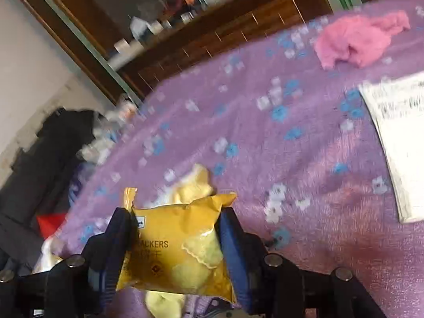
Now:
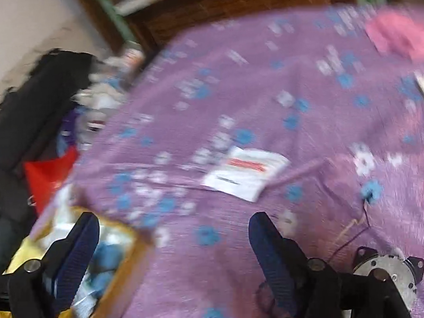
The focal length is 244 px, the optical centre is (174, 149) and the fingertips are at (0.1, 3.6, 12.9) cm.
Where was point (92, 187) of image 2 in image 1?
[70, 239]
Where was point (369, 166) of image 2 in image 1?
[277, 212]
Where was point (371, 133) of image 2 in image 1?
[294, 170]
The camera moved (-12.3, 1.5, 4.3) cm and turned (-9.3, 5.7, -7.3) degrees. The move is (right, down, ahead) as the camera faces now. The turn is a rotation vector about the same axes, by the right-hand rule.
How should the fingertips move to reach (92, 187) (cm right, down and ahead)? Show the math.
In image 1: (70, 239)
Lens distortion: too large to triangulate
Depth ≈ 36.3 cm
Right of the camera ≈ -12.8 cm
Down from the camera ≈ 5.9 cm
From the fingertips = (right, down, depth) - fingertips = (-12.8, 5.9, 36.3) - (0.1, 3.6, 12.9) = (-12.9, 2.3, 23.4) cm
Would closing now pinch that exact spot? no
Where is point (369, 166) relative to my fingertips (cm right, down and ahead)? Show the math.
In image 1: (277, 212)
Lens distortion: too large to triangulate
Depth ≈ 19.3 cm
Right of the camera ≈ 20.3 cm
Down from the camera ≈ 1.8 cm
From the fingertips = (right, down, depth) - fingertips = (20.3, 1.8, 19.3) - (0.1, 3.6, 12.9) = (20.2, -1.8, 6.4) cm
Would closing now pinch that exact spot? no
